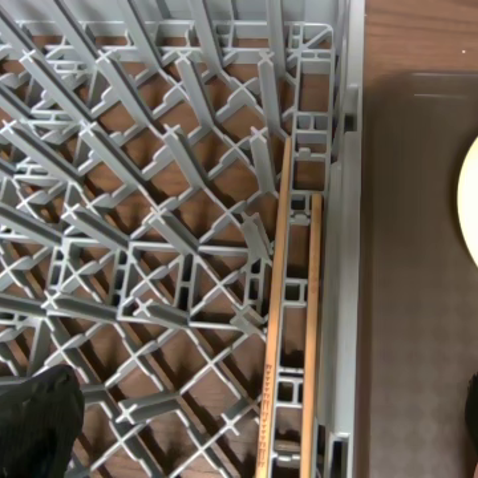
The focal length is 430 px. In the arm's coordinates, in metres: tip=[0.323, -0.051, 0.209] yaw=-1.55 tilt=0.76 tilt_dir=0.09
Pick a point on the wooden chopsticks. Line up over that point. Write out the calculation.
Wooden chopsticks: at (272, 331)
Spot straight below the gripper: (283, 380)
Error right in the picture ≈ -0.007 m
Error up in the picture ≈ 0.032 m
Picture right, in the arm's axes = (cos(yaw), sin(yaw)) = (cos(-1.55), sin(-1.55)) = (0.021, -1.000)
Picture up, in the arm's axes = (-sin(yaw), cos(yaw)) = (1.000, 0.021)
Move = error right * picture right + error up * picture up = -0.007 * (0.021, -1.000) + 0.032 * (1.000, 0.021) = (0.032, 0.008) m
Target = tip + move = (0.323, -0.051) + (0.032, 0.008) = (0.355, -0.043) m
Length of the move = sqrt(0.032^2 + 0.008^2) = 0.033 m
Lined up to begin with (within 0.02 m)? 0.033 >= 0.02, so no
